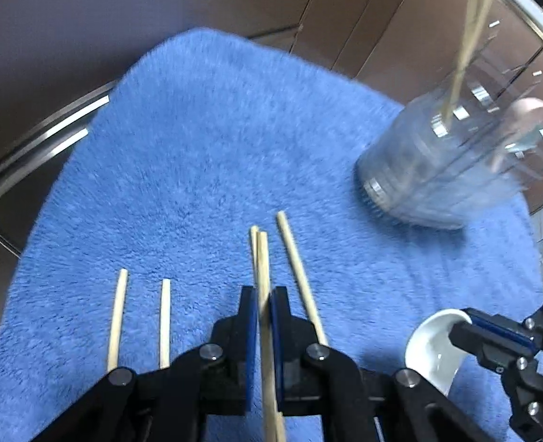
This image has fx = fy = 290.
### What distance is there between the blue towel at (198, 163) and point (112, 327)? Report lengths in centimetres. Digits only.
12.3

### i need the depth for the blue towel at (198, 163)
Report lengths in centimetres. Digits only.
19.9

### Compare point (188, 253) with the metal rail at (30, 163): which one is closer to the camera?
point (188, 253)

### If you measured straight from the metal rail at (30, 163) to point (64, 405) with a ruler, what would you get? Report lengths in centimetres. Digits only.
23.2

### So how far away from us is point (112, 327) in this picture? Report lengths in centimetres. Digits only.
13.7

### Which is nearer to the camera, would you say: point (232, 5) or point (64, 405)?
point (64, 405)

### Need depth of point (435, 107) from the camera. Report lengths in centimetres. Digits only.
16.3

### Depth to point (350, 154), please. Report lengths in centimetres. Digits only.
25.1

